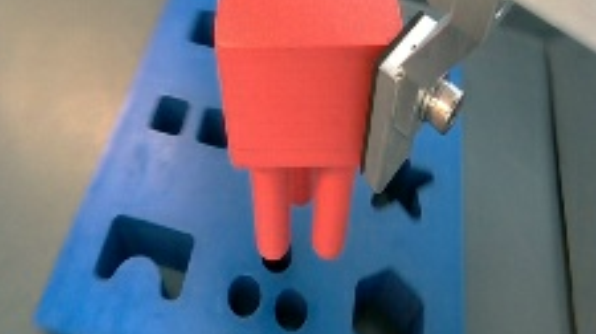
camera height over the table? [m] ~0.267 m.
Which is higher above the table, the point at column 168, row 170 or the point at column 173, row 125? The point at column 168, row 170.
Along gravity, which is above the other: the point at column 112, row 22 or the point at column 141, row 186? The point at column 141, row 186.
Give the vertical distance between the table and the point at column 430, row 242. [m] ~0.049 m.
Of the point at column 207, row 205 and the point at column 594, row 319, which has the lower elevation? The point at column 594, row 319.
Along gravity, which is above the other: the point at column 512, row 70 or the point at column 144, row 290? The point at column 144, row 290.
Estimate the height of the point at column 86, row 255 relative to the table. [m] ~0.049 m.
